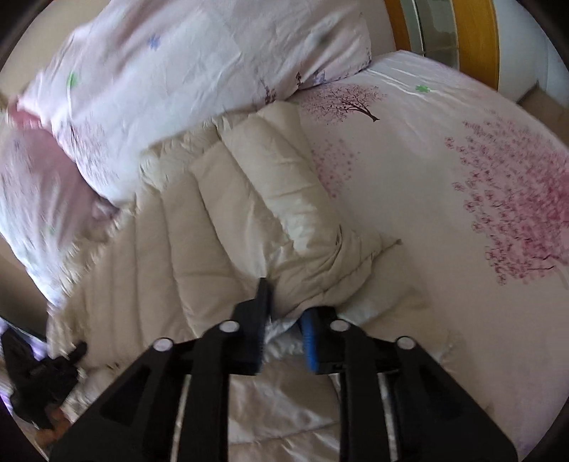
How far back from the lens is the blossom-print bedsheet located at (x=445, y=177)? around 13.9 cm
Where along the depth axis is the pillow located at (x=178, y=71), counting from the camera? around 17.8 cm
how far away is point (x=128, y=356) from the camera in this shot around 11.5 cm
